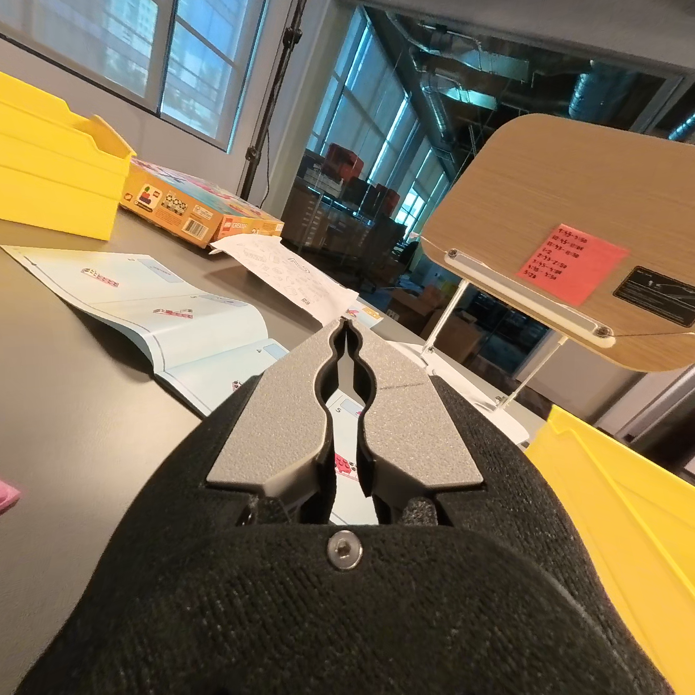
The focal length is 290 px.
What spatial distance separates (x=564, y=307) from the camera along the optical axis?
12.69 inches

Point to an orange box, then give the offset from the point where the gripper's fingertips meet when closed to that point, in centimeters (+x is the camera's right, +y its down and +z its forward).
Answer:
(203, 214), offset (-21.1, -18.1, 27.4)

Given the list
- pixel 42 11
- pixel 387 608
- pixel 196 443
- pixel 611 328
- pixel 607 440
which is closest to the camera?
pixel 387 608

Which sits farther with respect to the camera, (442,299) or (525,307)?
(442,299)

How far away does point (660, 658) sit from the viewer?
3.76 inches

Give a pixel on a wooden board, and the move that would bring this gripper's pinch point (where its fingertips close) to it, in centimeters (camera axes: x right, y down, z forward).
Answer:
(539, 196), offset (24.8, -18.2, 22.3)

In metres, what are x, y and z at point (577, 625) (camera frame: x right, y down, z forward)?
(0.033, 0.040, 0.042)

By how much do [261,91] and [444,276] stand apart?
3230 millimetres

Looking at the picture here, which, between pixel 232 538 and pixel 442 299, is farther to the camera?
pixel 442 299

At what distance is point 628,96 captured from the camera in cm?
274.0

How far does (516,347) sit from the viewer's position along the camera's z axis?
3932 millimetres

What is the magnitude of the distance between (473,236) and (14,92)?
0.586m

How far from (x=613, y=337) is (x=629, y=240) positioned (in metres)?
0.117

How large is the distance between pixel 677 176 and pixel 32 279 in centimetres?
62.4

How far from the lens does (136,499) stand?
0.203 ft

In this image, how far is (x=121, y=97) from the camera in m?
2.240

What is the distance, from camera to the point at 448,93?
387.0cm

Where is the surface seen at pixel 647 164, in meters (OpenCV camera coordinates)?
(0.340, -0.207, 0.330)

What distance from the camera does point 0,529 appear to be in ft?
0.357
